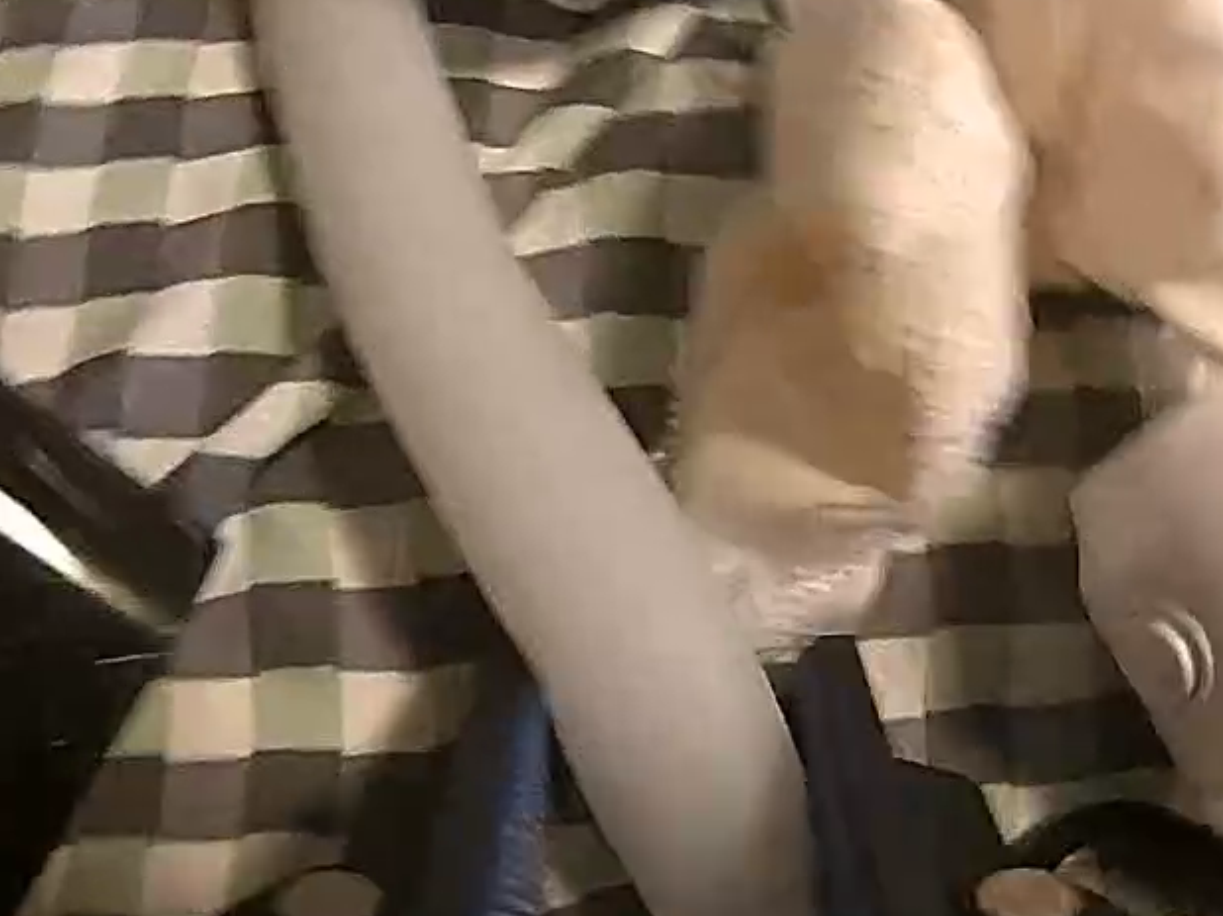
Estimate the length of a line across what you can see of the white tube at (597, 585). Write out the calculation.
True span ≈ 2.0 cm
Endpoints: (507, 629), (698, 537)
Apparent span = √((698 − 507)² + (629 − 537)²) = 212 px
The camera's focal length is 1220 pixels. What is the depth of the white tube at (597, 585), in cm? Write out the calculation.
Distance = focal length × true span / apparent span = 1220 × 2.0 / 212 = 11.5 cm
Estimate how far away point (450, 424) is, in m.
0.120
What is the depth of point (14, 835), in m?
0.090
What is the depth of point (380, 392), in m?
0.126
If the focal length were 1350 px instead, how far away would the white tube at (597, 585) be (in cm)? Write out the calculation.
Distance = focal length × true span / apparent span = 1350 × 2.0 / 212 = 12.7 cm
